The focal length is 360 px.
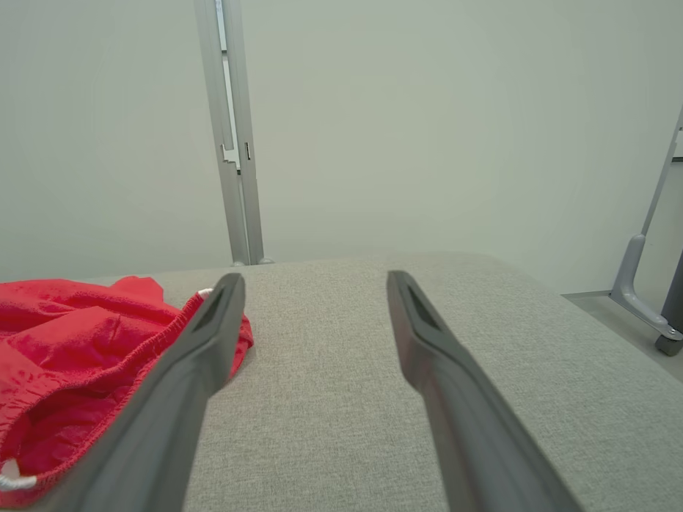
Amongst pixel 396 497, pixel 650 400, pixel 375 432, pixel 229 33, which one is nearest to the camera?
pixel 396 497

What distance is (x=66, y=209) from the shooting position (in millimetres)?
695

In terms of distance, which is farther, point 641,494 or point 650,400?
point 650,400

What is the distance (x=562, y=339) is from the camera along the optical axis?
37.2cm

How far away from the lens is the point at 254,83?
2.246ft

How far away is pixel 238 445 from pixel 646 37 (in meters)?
1.074

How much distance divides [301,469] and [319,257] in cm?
64.0

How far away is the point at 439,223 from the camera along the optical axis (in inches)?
34.53

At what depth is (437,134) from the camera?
79.1 cm

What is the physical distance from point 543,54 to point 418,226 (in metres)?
0.427

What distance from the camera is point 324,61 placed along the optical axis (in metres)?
0.692

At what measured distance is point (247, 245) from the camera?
81.4 centimetres

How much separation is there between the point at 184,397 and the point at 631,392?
1.221ft

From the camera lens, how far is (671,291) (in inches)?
38.42

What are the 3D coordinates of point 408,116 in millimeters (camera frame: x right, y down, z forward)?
(139, -288, 764)

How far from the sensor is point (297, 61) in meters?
0.683

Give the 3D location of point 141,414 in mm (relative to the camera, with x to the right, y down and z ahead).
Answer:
(-35, 28, 61)

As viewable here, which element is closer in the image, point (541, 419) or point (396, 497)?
point (396, 497)

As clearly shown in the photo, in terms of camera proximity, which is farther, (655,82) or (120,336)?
(655,82)

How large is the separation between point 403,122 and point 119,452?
0.794 m

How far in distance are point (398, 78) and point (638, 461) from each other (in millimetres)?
691

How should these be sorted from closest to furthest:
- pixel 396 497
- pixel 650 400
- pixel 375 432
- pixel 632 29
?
1. pixel 396 497
2. pixel 375 432
3. pixel 650 400
4. pixel 632 29

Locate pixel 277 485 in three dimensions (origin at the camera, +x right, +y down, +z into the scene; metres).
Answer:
(-0.040, 0.145, 0.223)
